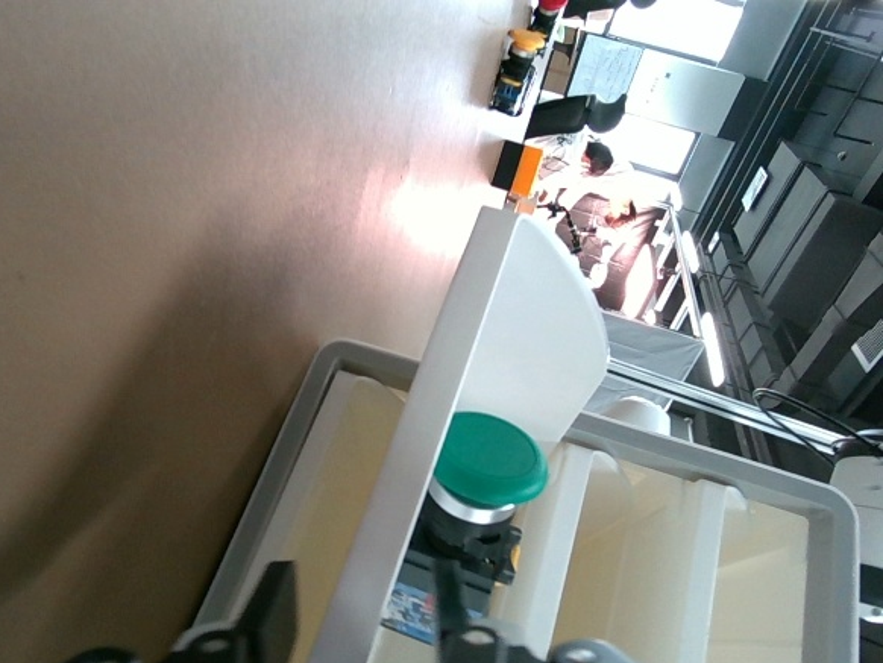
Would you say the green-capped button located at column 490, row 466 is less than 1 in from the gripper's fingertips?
no
